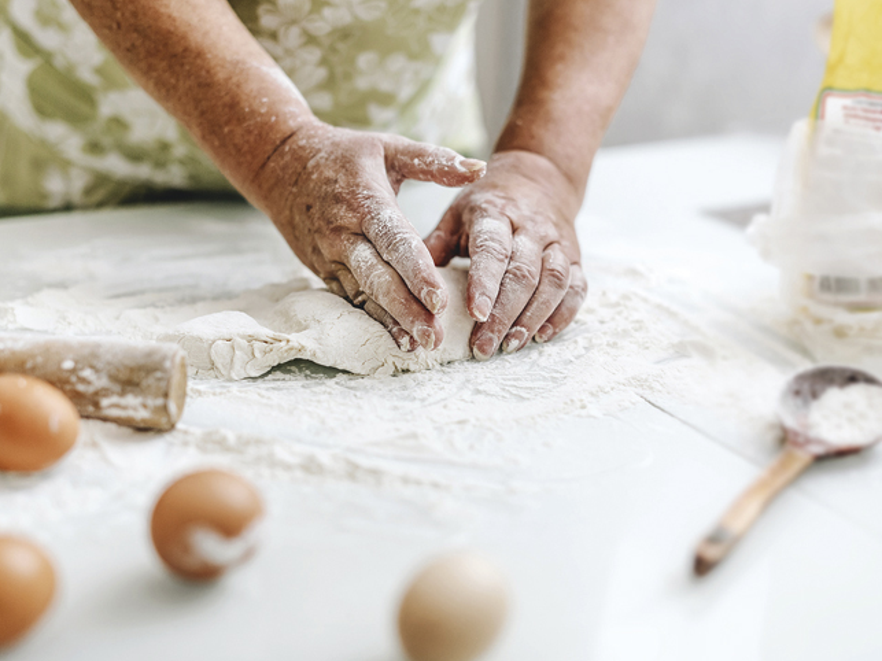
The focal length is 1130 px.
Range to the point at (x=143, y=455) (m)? Around 0.621 meters
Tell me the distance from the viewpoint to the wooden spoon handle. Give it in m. Around 0.565 meters
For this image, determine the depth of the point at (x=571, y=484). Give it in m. Around 0.604 meters
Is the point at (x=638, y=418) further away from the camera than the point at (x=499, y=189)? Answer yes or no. No
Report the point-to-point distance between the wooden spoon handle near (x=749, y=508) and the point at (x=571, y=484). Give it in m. Around 0.091 meters
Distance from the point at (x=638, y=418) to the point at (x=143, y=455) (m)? Around 0.287 meters
